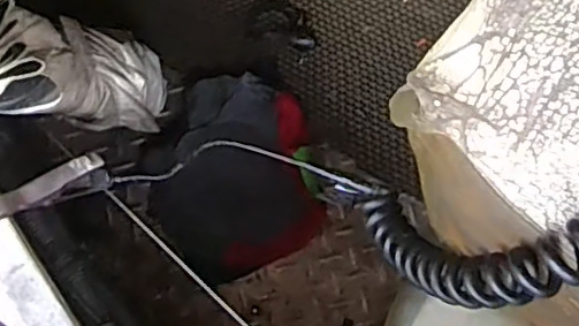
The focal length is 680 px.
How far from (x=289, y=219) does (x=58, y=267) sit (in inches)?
8.99

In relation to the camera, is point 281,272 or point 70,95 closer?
point 70,95

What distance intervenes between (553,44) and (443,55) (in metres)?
0.053

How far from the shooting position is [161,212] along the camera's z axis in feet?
1.971

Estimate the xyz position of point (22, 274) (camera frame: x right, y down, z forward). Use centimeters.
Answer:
(-14.8, 6.2, 38.3)

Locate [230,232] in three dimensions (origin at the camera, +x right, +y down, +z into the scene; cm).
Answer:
(-5.1, 6.1, 60.1)

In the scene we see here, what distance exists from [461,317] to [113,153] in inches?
14.43

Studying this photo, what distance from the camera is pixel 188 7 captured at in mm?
641

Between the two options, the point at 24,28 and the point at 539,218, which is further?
the point at 24,28

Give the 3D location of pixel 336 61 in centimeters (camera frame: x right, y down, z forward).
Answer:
(4.4, -9.5, 63.6)

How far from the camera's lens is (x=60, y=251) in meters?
0.424

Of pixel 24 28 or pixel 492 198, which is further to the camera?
pixel 24 28

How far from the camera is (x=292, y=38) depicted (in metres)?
0.641

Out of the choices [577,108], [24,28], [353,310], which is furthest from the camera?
[353,310]

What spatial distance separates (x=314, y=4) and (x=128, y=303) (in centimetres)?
32.4

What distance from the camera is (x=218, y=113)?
584 mm

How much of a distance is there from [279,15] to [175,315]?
0.952 ft

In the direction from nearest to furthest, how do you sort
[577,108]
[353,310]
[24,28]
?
[577,108], [24,28], [353,310]

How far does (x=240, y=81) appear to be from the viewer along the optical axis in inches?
23.55

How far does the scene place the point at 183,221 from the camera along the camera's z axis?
601 millimetres

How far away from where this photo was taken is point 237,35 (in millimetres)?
638

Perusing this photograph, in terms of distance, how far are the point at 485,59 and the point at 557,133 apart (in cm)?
4.7

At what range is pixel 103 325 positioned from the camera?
40.4 cm
